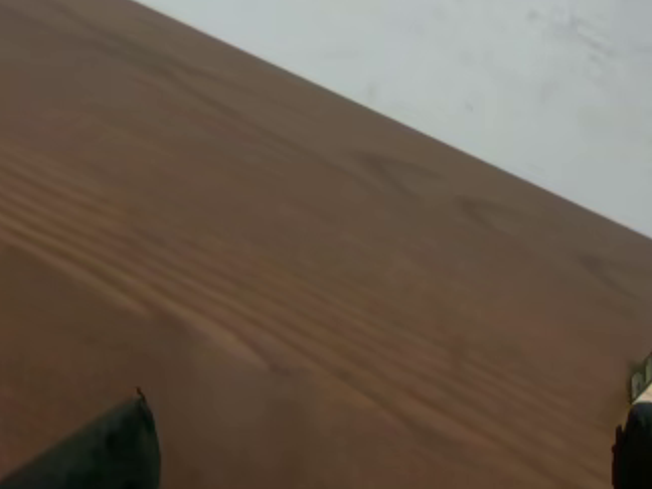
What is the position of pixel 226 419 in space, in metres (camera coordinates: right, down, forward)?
(-0.043, 0.076, 0.297)

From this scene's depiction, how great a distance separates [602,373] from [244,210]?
0.253 m

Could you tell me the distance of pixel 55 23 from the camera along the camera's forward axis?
1.716 feet

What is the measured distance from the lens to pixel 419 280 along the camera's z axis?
1.393 ft

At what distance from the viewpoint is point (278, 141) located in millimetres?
502

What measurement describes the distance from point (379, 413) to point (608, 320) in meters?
0.228

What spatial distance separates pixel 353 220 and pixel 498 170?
0.213 meters

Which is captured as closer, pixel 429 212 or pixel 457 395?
pixel 457 395

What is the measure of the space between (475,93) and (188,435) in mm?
409

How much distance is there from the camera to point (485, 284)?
44.8cm

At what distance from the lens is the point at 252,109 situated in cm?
52.3

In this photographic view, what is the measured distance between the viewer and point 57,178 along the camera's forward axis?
38.3cm

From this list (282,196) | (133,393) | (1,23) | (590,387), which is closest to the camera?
(133,393)

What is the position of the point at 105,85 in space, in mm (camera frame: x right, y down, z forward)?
(-156, -114, 478)

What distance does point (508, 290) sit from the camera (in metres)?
0.451

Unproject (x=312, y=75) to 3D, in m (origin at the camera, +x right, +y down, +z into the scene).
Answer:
(-0.011, -0.157, 0.603)

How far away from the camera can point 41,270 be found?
0.327 meters

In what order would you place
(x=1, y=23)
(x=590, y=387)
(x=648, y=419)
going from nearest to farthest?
(x=648, y=419)
(x=590, y=387)
(x=1, y=23)

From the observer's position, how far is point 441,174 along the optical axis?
1.816ft

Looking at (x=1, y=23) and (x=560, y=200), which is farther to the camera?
(x=560, y=200)

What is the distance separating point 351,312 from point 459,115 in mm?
284

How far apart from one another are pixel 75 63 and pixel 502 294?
349 mm

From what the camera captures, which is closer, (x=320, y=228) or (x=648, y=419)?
(x=648, y=419)
